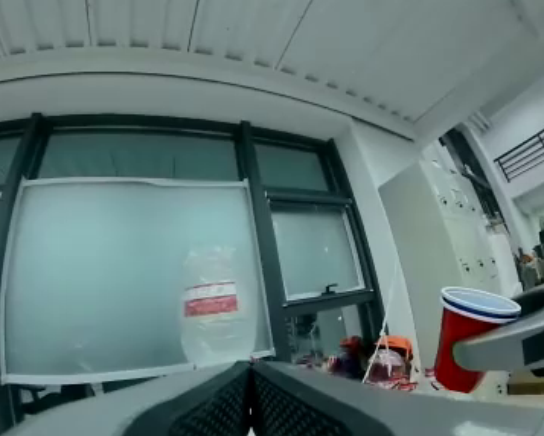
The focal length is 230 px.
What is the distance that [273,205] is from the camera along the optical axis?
5.730 feet

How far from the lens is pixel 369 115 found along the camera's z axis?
2.30 metres

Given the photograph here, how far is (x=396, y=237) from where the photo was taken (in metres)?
1.65

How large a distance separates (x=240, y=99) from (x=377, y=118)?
151.2 cm

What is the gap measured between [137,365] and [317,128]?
2.35 metres

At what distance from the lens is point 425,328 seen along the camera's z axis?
4.373ft

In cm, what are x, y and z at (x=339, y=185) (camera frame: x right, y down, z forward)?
(64.0, -31.8, 220.1)

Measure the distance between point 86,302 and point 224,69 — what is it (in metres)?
1.85

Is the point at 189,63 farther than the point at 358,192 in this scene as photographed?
No

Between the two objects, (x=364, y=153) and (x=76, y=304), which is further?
(x=364, y=153)

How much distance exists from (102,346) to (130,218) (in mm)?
774

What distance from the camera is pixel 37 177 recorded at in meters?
1.15

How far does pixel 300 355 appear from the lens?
5.105 feet

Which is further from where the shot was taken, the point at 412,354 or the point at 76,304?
the point at 412,354

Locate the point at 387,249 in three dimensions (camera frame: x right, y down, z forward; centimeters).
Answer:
(90.4, 22.5, 170.9)

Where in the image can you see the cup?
(468, 330)

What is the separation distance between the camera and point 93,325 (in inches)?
36.74

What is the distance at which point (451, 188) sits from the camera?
1.57 metres
